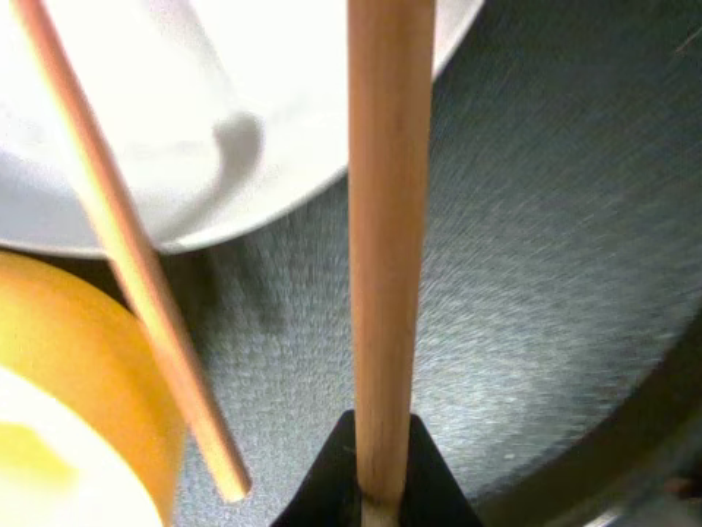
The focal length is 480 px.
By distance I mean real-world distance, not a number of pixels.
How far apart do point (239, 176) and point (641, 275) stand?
0.357 feet

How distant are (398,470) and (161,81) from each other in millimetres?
98

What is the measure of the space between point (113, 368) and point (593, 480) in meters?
0.143

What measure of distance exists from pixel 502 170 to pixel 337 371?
0.078 metres

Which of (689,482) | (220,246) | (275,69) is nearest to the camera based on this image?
(275,69)

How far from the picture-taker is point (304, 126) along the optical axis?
0.353ft

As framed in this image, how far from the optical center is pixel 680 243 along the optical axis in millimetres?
120

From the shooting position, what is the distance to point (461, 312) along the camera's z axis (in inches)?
5.35

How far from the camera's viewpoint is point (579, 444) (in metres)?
0.150

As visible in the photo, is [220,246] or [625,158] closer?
[625,158]

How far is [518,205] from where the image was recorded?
12.0 centimetres

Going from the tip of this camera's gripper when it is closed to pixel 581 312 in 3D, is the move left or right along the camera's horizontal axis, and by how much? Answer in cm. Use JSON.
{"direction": "right", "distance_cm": 6.1}

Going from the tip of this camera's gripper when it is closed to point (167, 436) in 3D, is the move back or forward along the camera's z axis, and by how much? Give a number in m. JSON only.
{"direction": "forward", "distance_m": 0.026}

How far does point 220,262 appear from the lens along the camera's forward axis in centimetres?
13.6

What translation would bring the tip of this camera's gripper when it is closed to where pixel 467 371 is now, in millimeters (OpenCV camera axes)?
(31, -1, 50)

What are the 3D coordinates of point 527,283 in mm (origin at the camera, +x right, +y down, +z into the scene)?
(49, 5, 130)

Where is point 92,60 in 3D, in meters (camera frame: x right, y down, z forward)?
(-0.059, -0.046, 0.111)

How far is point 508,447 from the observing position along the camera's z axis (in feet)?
0.516

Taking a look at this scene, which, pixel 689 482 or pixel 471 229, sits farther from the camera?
pixel 689 482

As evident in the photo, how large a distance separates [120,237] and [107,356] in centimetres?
2.9

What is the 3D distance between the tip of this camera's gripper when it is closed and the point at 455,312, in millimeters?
52

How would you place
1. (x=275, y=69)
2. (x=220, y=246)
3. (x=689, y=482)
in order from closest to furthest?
(x=275, y=69), (x=220, y=246), (x=689, y=482)

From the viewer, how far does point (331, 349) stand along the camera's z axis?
14.6 cm

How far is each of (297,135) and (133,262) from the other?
0.155 feet

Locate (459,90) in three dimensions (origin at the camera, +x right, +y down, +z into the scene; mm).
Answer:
(25, -40, 108)

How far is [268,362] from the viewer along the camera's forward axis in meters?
0.151
